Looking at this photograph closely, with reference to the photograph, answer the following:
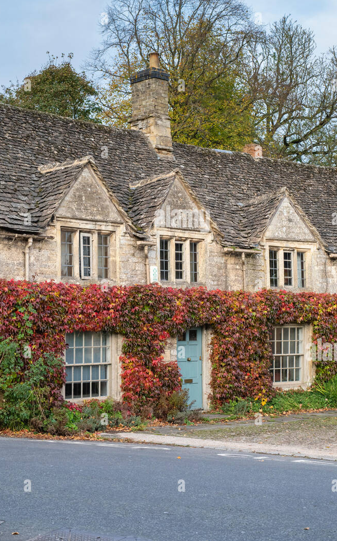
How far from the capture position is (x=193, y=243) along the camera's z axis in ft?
68.1

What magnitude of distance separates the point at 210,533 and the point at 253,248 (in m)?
15.2

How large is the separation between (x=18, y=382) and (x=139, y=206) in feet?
22.1

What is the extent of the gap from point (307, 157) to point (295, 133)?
5.18ft

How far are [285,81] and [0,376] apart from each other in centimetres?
3320

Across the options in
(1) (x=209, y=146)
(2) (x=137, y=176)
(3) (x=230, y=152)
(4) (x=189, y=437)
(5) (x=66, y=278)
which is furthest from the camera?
(1) (x=209, y=146)

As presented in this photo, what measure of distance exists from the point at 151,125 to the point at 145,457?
50.2 feet

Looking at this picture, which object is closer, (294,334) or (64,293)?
(64,293)

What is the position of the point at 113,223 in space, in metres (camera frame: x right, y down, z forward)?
(-1.43, -1.22, 18.81)

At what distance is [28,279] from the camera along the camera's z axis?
55.2ft

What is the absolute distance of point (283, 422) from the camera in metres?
17.7

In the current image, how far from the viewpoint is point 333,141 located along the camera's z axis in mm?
41858

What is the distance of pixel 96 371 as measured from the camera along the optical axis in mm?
17844

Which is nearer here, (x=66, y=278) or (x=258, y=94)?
(x=66, y=278)

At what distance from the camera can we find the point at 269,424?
17247 millimetres

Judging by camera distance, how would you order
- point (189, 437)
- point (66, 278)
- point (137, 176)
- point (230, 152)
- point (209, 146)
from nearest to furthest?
point (189, 437)
point (66, 278)
point (137, 176)
point (230, 152)
point (209, 146)

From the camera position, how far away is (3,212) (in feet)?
55.5

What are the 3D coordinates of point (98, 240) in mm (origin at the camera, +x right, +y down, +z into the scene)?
(-1814, -763, 18787)

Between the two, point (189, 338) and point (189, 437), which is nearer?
point (189, 437)

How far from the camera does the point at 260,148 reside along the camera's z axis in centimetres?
2947

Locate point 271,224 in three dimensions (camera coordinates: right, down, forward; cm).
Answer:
(312, -140, 2203)

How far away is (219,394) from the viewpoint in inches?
780

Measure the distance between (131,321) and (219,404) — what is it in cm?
375
